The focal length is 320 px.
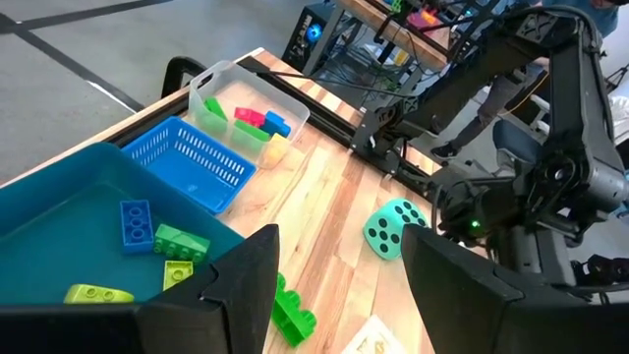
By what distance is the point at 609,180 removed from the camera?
308mm

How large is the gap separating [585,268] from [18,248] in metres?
1.06

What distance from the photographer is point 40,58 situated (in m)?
1.57

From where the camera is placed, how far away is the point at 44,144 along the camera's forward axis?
1.30 metres

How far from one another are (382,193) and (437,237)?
0.61 metres

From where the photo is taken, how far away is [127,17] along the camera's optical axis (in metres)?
2.08

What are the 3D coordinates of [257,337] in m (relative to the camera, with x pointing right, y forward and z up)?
(-0.015, 0.078, -0.039)

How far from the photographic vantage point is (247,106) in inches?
25.98

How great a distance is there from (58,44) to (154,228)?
188.5 centimetres

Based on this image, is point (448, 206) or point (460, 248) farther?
point (448, 206)

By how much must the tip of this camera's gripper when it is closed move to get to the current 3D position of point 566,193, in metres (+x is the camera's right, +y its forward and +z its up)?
(0.242, 0.208, 0.006)

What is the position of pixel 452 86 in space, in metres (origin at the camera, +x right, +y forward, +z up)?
(0.235, 0.548, 0.162)

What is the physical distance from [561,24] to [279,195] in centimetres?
45.6

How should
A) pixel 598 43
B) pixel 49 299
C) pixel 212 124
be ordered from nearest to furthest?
pixel 49 299, pixel 598 43, pixel 212 124

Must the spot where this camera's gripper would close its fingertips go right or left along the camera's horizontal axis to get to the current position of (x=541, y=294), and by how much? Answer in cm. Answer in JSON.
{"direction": "right", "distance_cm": 3.3}

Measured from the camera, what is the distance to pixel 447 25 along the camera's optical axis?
1813mm

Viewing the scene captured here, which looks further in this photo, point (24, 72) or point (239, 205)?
point (24, 72)

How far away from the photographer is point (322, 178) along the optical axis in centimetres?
63.6

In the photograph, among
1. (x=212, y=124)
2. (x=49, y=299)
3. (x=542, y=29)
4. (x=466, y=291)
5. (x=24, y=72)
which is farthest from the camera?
(x=24, y=72)

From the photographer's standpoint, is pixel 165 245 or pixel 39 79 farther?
pixel 39 79

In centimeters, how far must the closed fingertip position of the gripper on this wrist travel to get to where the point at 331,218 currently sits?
47.0

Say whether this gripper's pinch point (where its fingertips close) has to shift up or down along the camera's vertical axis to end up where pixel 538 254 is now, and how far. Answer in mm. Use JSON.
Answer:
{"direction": "down", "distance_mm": 60}

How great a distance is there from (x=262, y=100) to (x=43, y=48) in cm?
165.6

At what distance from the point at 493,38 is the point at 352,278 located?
421 mm

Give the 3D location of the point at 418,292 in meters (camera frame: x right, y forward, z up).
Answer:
(0.030, 0.093, -0.033)

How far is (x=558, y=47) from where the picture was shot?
1.251 ft

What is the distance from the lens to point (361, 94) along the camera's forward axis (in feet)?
8.13
